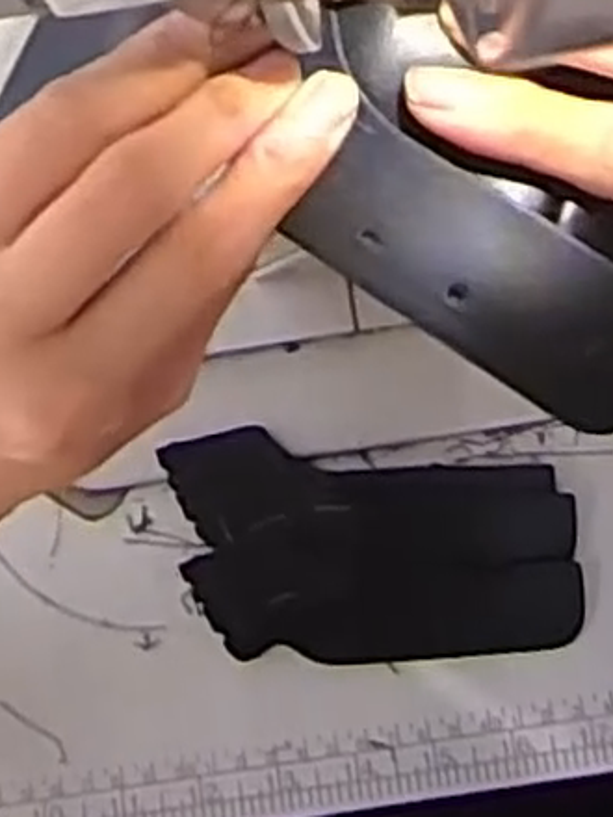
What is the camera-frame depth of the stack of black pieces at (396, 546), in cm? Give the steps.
Edge pixels: (181, 570), (581, 570)
Actual span parallel to the image plane ≈ 13.2 cm
Span in pixels = 581 - 181 = 400 px
Focal length ≈ 1280 px
Depth = focal length × actual span / span in pixels = 1280 × 13.2 / 400 = 42.2 cm
